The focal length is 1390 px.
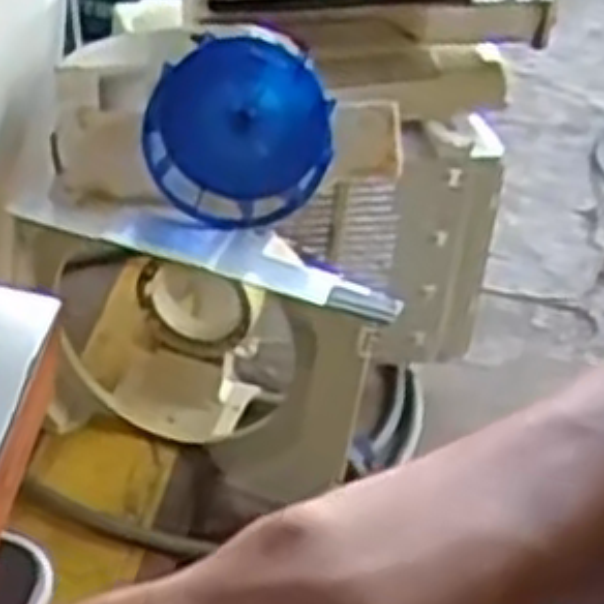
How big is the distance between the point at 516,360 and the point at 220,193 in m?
0.57

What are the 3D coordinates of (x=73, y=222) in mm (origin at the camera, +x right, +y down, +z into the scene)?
(-215, -75, 1292)

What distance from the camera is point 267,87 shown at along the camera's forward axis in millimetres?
1285

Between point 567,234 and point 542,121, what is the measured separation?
0.25 metres

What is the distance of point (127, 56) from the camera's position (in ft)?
4.33

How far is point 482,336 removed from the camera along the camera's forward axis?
1748 millimetres

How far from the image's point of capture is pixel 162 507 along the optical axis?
1388 mm

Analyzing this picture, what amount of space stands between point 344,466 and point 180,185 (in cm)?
39.1

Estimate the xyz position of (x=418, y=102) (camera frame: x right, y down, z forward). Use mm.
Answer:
(123, -213, 1510)

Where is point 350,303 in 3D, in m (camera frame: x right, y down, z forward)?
(0.043, 0.001, 1.269)

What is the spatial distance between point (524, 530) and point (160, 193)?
992mm

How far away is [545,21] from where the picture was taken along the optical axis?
1506mm

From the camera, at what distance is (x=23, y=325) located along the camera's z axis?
1.646 ft

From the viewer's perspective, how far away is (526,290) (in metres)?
1.86

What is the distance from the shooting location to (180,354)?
59.50 inches

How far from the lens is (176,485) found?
1.44m
